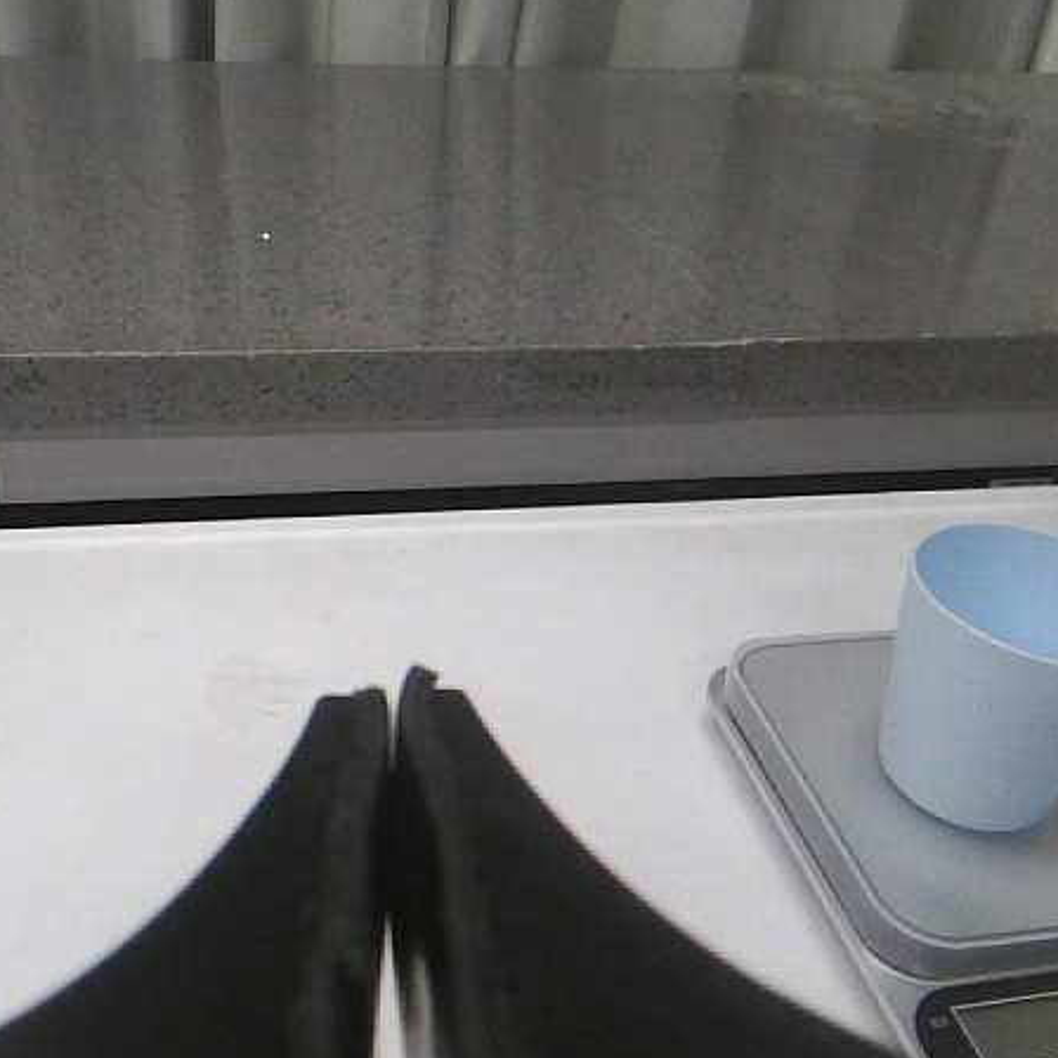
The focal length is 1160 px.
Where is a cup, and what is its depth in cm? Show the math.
Location: (1019, 624)
Edges: (990, 829), (1039, 533)
Span in the image = √((1039 - 990)² + (829 - 533)²) = 300 px
Physical span ≈ 9.8 cm
Depth = focal length × physical span / span in the image = 1160 × 9.8 / 300 = 37.9 cm
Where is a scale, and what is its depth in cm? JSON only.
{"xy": [993, 943], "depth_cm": 35.6}
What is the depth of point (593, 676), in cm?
50.3
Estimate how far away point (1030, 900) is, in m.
0.37
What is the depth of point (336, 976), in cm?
7.3
